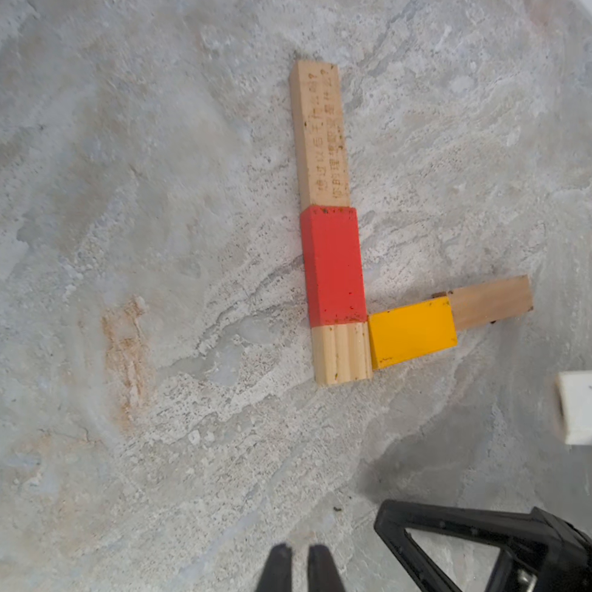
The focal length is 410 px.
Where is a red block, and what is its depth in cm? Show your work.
Position in the image: (336, 293)
Endpoints: (305, 267), (360, 261)
Span in the image = √((360 - 305)² + (267 - 261)²) = 55 px
Actual span ≈ 3.1 cm
Depth = focal length · actual span / span in the image = 410 · 3.1 / 55 = 23.1 cm
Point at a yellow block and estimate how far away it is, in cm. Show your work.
Position in the image: (413, 331)
Endpoints: (404, 306), (417, 356)
Span in the image = √((417 - 404)² + (356 - 306)²) = 52 px
Actual span ≈ 2.8 cm
Depth = focal length · actual span / span in the image = 410 · 2.8 / 52 = 22.1 cm
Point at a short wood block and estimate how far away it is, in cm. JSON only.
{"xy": [494, 301], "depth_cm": 26.9}
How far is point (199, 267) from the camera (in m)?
0.20
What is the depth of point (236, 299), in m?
0.21
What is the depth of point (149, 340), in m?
0.19
